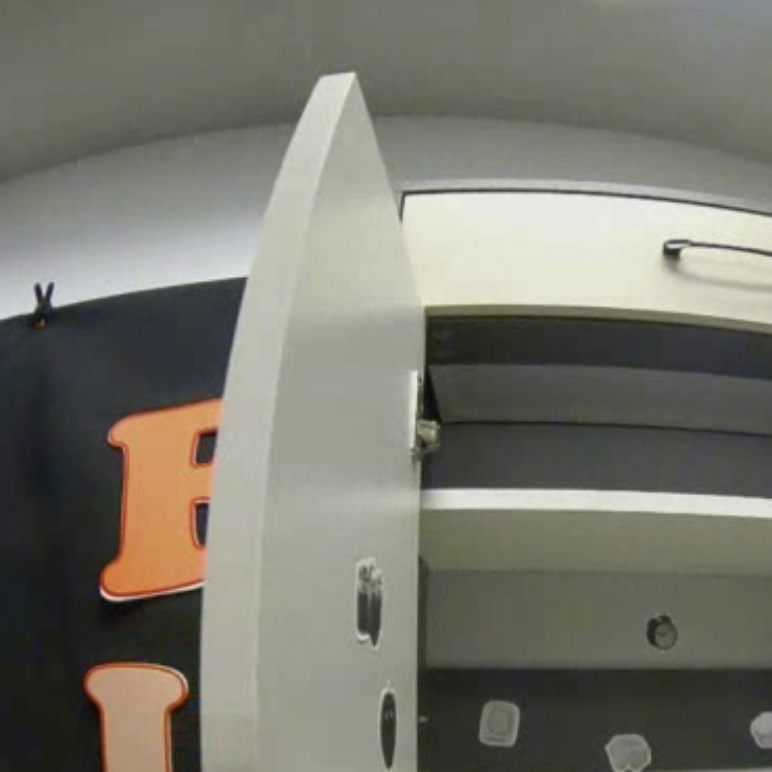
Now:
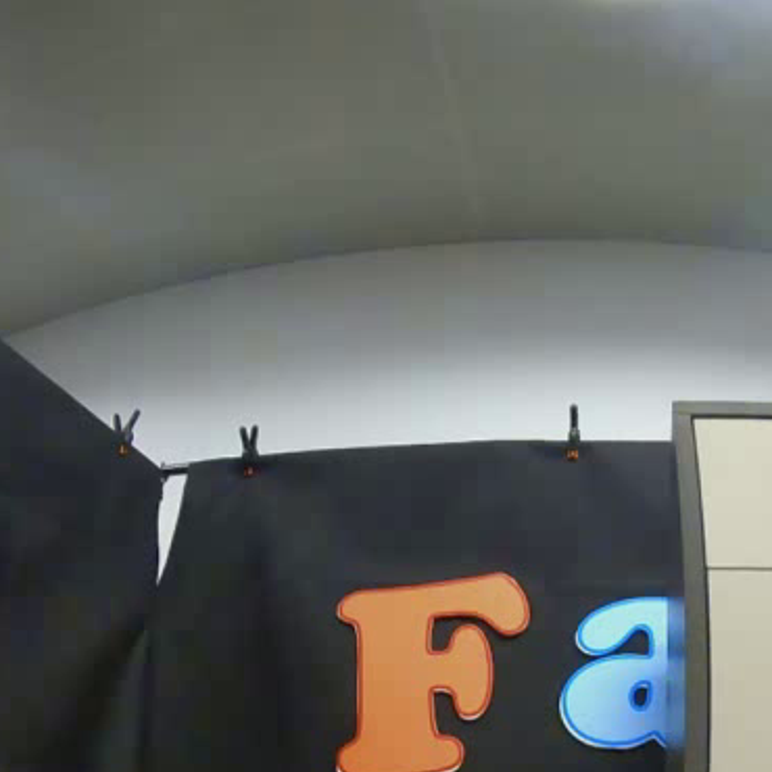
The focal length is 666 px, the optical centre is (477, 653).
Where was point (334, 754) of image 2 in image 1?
[99, 574]
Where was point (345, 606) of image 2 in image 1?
[115, 431]
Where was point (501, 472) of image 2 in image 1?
hidden
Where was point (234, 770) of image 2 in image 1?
[12, 609]
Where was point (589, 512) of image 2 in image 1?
hidden
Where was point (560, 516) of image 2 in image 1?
hidden
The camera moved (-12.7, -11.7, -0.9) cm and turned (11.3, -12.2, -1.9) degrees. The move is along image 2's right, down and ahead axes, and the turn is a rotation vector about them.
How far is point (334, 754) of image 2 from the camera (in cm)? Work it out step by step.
Same point in image 1: (99, 574)
Lens distortion: too large to triangulate
Depth by eye ≈ 91.1 cm
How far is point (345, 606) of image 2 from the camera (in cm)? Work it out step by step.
Same point in image 1: (115, 431)
Lens distortion: too large to triangulate
Depth by eye ≈ 94.6 cm
